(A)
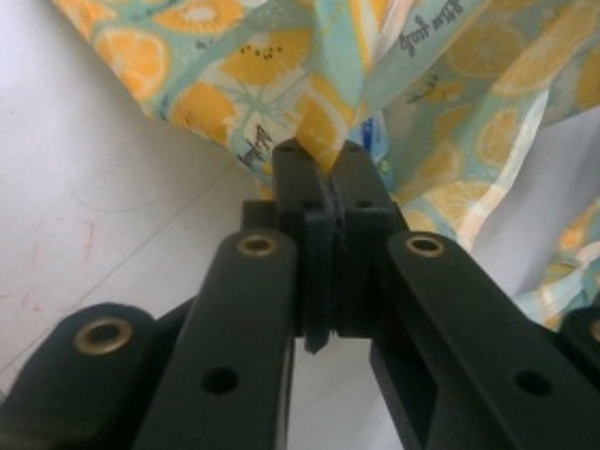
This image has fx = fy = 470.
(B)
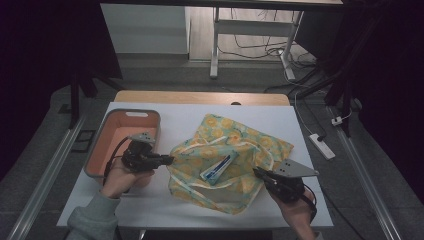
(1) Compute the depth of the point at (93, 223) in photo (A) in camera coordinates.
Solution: 21.7 centimeters
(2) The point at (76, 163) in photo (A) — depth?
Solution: 22.7 centimeters
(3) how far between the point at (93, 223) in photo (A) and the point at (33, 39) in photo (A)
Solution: 12.0 centimeters
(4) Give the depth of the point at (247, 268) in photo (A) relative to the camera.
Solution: 7.6 centimeters
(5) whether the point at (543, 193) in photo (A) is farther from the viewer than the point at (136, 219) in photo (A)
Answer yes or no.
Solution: Yes
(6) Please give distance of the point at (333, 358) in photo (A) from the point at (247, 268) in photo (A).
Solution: 16.2 centimeters
